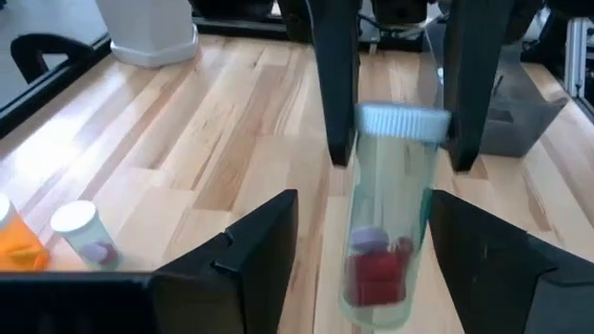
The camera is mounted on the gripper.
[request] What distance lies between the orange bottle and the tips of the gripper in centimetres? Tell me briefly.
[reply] The separation between the fingertips and the orange bottle measures 29.7 centimetres.
